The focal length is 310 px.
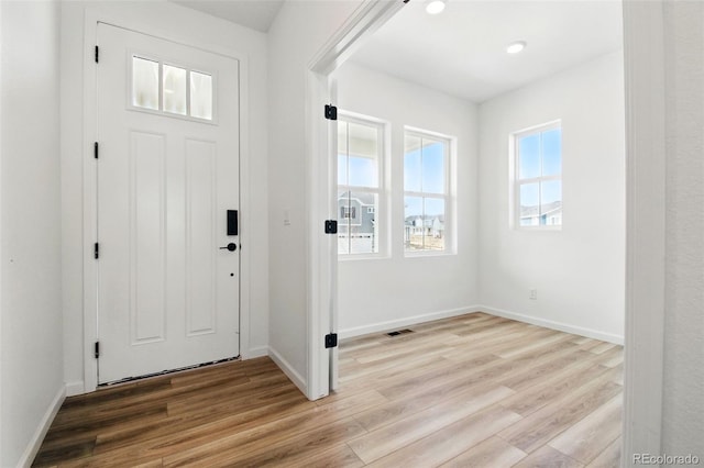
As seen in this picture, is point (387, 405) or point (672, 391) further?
point (387, 405)

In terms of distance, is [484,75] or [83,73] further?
[484,75]

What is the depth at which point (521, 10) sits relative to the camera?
2.51 m

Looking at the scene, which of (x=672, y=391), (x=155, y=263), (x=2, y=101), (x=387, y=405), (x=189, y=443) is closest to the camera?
(x=672, y=391)

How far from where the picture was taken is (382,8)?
4.97 feet

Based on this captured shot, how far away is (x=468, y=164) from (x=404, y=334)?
251 centimetres

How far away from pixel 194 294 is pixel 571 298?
3.83 m

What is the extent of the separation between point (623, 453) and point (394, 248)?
2.94 meters

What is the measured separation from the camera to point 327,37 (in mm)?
1891

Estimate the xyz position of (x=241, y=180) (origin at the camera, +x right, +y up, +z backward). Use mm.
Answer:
(-966, 466, -2695)

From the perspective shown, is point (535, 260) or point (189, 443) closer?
point (189, 443)

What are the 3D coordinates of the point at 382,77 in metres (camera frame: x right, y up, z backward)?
(0.35, 1.79, -3.53)

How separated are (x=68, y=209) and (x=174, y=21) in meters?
1.65

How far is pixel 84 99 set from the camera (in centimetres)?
213

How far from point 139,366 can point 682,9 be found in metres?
3.15

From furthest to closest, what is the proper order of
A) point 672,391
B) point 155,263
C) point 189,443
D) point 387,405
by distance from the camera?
point 155,263, point 387,405, point 189,443, point 672,391

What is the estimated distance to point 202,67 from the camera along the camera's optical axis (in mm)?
2555

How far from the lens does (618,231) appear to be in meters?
3.02

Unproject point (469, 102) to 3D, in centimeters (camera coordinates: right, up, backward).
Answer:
(163, 183, -430)

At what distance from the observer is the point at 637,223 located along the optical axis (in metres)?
0.67

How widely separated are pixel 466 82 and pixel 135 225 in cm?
381

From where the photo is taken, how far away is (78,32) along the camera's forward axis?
2.13m

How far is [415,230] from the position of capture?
3951 mm
